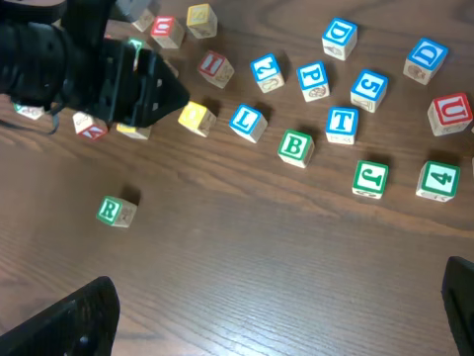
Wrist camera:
- With a barrier placed midway between the green cube at pixel 437,182 and the green-edged block at pixel 295,149, which side of it in the image, right or left, would the arm reach to grab the green-edged block at pixel 295,149?
= left
- Which direction, right or left, is a sideways-moving arm going if it passes over the green cube at pixel 437,182 before the green-edged block at pixel 295,149?
= left
- Which of the pale block at pixel 339,39 or the green cube at pixel 437,182 leaves more empty space between itself and the top of the image?
= the green cube
